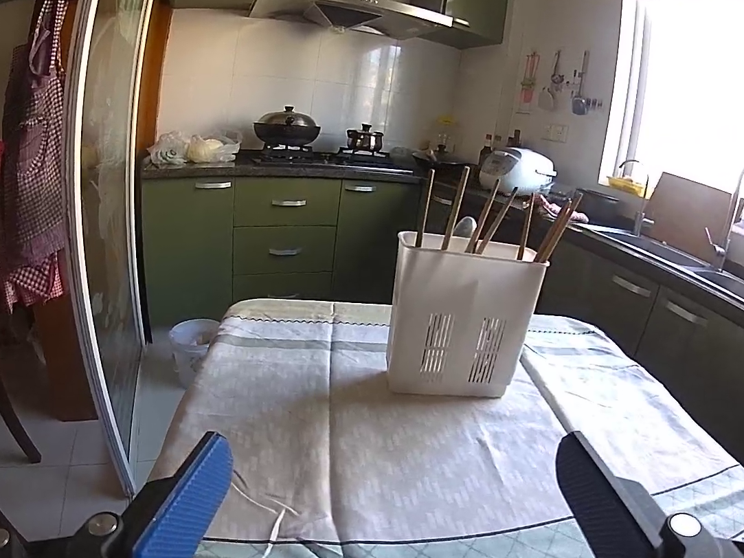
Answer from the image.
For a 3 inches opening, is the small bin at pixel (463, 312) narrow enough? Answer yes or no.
no
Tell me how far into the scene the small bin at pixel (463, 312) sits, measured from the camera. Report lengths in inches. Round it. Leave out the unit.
16
